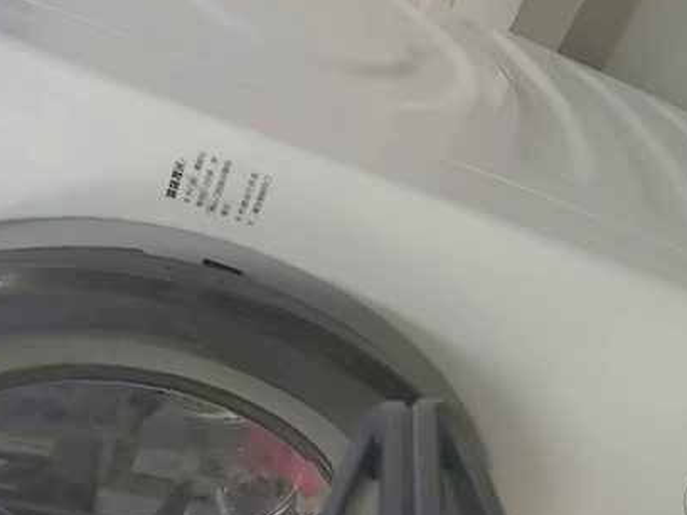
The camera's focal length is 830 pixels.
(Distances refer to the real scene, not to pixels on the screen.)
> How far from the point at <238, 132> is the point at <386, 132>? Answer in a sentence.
It comes to 82mm.
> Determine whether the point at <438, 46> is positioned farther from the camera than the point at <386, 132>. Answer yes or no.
yes
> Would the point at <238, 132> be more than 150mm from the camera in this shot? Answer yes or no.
yes
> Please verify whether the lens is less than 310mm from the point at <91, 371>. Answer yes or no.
no
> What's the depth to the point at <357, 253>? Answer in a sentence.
It's about 403mm away.
